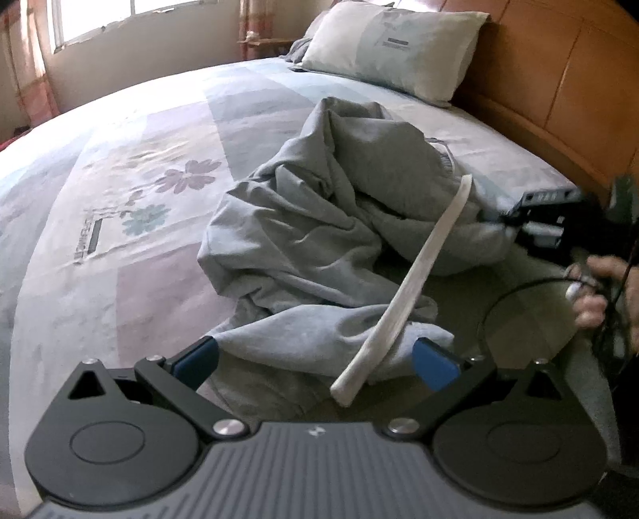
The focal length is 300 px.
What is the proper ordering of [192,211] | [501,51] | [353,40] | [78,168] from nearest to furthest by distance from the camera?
[192,211]
[78,168]
[501,51]
[353,40]

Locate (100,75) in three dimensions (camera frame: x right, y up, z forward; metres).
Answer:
(-1.673, 1.503, 1.464)

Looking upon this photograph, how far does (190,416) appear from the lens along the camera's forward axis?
64 millimetres

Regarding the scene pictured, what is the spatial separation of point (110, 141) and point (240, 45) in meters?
1.917

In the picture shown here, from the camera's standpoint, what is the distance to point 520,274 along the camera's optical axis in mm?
312

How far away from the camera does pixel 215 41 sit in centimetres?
170.9

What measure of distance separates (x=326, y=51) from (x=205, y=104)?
0.524 meters

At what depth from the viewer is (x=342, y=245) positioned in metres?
0.252

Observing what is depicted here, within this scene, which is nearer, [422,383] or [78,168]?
[422,383]

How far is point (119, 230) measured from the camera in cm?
33.2

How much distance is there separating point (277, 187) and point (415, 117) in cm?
55.6

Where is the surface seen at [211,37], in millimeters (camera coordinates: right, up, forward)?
(-823, 1791, 1673)

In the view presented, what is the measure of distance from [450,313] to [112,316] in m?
0.340

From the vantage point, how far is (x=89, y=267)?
0.290 m

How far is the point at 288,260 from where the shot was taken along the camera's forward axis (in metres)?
0.229

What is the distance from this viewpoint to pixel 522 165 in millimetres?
525

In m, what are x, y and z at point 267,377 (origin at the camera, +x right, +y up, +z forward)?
(-0.037, -0.078, 0.208)

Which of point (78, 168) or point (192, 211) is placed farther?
point (78, 168)

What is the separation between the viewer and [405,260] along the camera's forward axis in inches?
11.97

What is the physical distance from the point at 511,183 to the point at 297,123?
437 mm

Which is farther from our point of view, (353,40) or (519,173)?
(353,40)

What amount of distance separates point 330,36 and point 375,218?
3.252 ft

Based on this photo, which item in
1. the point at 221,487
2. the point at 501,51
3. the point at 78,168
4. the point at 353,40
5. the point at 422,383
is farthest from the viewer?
the point at 353,40
